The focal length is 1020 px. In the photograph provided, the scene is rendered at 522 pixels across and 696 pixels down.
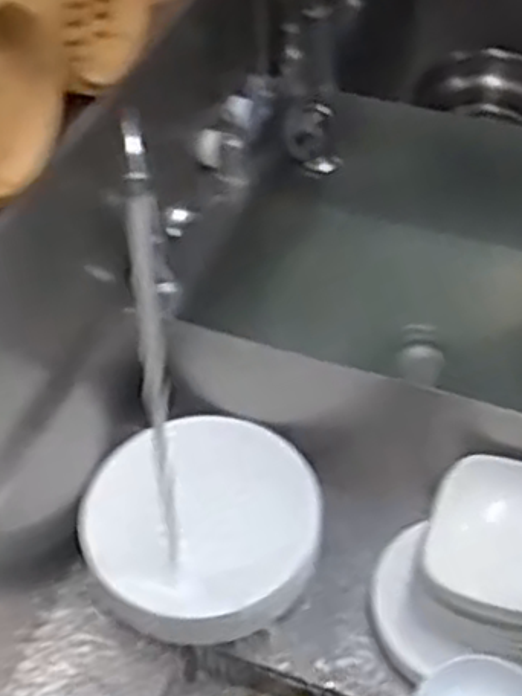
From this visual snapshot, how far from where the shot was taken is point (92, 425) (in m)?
1.07

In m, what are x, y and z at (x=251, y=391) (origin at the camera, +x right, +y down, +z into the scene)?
(-0.010, 0.045, 1.048)

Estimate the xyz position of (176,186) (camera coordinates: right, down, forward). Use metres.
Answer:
(-0.096, -0.183, 1.156)

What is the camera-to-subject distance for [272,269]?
52.30 inches

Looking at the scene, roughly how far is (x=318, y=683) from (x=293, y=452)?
0.730 ft

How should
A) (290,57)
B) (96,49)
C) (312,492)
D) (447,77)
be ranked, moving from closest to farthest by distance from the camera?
1. (96,49)
2. (312,492)
3. (290,57)
4. (447,77)

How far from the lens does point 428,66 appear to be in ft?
5.29

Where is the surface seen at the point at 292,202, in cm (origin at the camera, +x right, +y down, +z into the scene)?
(3.9, -18.1, 125.9)

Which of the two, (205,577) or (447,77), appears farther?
(447,77)

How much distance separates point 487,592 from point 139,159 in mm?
467

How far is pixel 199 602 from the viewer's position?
37.27 inches

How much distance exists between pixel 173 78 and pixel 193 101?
40mm

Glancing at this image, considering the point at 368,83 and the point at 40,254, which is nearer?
the point at 40,254

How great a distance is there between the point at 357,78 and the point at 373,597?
0.93 metres

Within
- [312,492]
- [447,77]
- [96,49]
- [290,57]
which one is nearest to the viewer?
[96,49]

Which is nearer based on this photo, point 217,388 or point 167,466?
point 167,466

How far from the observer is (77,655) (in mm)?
987

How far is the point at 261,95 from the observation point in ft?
3.92

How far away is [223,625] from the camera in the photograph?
3.104ft

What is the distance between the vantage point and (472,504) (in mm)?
938

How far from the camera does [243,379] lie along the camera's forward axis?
104.7 centimetres

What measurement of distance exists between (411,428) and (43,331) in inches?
15.14

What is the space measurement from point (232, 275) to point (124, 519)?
1.554 ft
